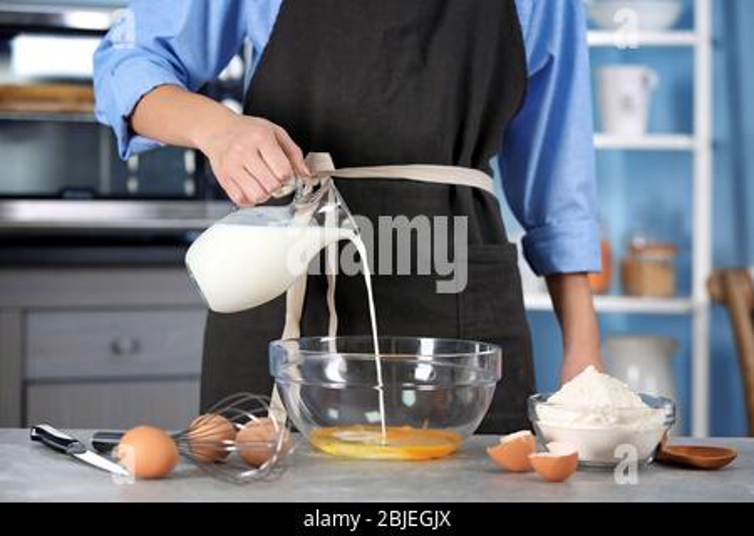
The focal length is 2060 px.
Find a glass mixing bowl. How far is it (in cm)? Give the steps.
Pixel: (406, 392)
Edge pixels: (278, 389), (491, 396)
Size in pixels = √((491 - 278)² + (396 - 389)²) = 213 px
True size ≈ 20.7 cm
Depth = focal length × true size / size in pixels = 2060 × 20.7 / 213 = 200.2 cm
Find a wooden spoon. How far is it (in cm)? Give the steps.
Pixel: (696, 456)
Edge pixels: (657, 454), (734, 458)
Size in pixels = √((734 - 657)² + (458 - 454)²) = 77 px
True size ≈ 7.4 cm
Depth = focal length × true size / size in pixels = 2060 × 7.4 / 77 = 198.0 cm
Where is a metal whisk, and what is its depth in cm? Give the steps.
Pixel: (230, 439)
Edge pixels: (92, 443), (292, 439)
Size in pixels = √((292 - 92)² + (443 - 439)²) = 200 px
True size ≈ 18.7 cm
Depth = focal length × true size / size in pixels = 2060 × 18.7 / 200 = 192.6 cm
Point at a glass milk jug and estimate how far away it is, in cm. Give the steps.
Pixel: (267, 247)
Edge pixels: (198, 287), (342, 201)
Size in pixels = √((342 - 198)² + (287 - 201)²) = 168 px
True size ≈ 17.5 cm
Depth = focal length × true size / size in pixels = 2060 × 17.5 / 168 = 214.6 cm
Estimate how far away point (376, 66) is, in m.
2.463
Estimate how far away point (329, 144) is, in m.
2.466
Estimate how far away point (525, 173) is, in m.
2.679
